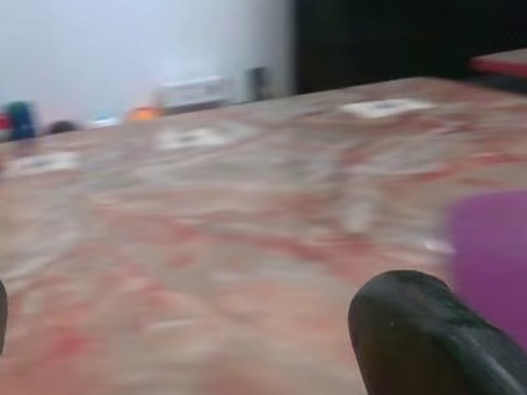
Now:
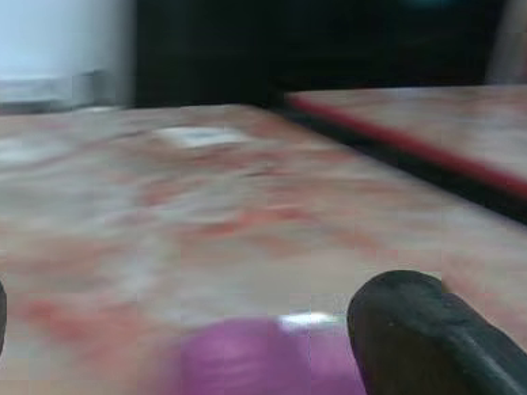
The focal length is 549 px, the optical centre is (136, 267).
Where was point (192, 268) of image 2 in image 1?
[408, 206]
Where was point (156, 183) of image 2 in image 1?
[352, 148]
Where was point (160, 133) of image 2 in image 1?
[343, 109]
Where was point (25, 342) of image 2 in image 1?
[276, 263]
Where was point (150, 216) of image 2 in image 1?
[354, 172]
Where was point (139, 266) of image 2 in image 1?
[357, 208]
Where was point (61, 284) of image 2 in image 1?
[291, 224]
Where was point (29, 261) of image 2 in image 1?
[256, 211]
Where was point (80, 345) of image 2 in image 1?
[324, 263]
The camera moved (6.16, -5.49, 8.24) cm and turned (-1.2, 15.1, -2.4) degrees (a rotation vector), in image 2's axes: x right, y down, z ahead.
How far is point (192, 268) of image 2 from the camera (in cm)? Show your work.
Match in image 1: (408, 206)
Lens distortion: small
Without the rotation = (408, 206) rotated by (1.2, -15.1, 2.4) degrees = (248, 208)
Parallax in y = 208 − 268 = -60 px
Pixels from centre = 208 − 267 = -59 px
Depth = (focal length × move down − pixels from centre × move ahead) ÷ parallax = (549 × (-5.49) − (-59) × 8.24) ÷ (-60) = (-3014.01 − (-486.16)) ÷ (-60) = -2527.85 ÷ (-60) = 42.1 cm
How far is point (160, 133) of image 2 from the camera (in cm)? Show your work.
Match in image 1: (343, 109)
Lens distortion: small
Without the rotation = (343, 109) rotated by (1.2, -15.1, 2.4) degrees = (196, 112)
Parallax in x = 196 − 160 = 36 px
Pixels from centre = 196 − 136 = 60 px
Depth = (focal length × move right − pixels from centre × move ahead) ÷ parallax = (549 × 6.16 − 60 × 8.24) ÷ 36 = (3381.84 − 494.4) ÷ 36 = 2887.44 ÷ 36 = 80.2 cm
